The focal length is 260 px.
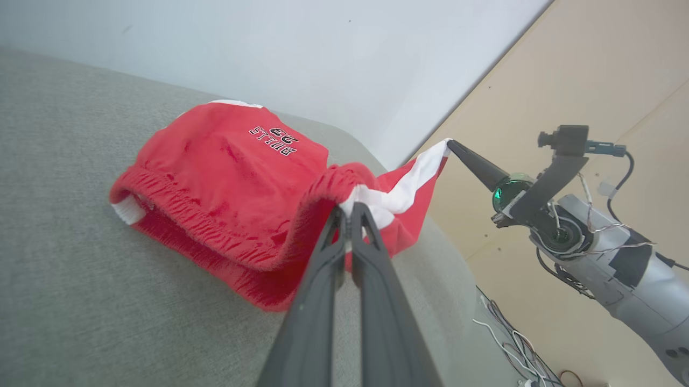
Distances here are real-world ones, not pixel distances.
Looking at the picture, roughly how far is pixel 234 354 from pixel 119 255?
98 mm

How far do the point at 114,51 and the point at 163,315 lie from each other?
44.7cm

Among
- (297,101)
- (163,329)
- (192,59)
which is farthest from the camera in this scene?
(297,101)

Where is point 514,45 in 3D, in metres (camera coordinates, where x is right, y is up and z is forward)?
(0.667, 0.653, 1.034)

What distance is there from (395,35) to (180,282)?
0.793 metres

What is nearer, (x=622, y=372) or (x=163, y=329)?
(x=163, y=329)

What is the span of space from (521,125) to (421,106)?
1.289 ft

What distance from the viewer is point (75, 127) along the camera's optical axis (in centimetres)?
20.5

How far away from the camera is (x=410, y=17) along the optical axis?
0.699 metres

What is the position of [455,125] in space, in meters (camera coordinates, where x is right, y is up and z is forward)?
(0.472, 0.362, 1.165)

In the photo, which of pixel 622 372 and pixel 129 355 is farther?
pixel 622 372

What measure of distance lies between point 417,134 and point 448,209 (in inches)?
14.89

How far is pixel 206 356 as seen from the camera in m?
0.158

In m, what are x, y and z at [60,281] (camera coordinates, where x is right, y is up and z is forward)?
(-0.157, -0.040, 0.133)

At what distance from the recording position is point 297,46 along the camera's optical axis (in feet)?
1.851

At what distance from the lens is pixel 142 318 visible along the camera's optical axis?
0.486ft

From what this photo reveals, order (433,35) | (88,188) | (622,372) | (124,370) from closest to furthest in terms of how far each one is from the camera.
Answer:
(124,370) < (88,188) < (433,35) < (622,372)

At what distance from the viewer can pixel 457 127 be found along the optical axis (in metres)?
1.156

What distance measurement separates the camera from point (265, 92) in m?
0.593

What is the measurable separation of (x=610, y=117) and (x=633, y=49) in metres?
0.218

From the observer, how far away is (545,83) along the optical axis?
0.962 metres

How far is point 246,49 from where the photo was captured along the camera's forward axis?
0.500m
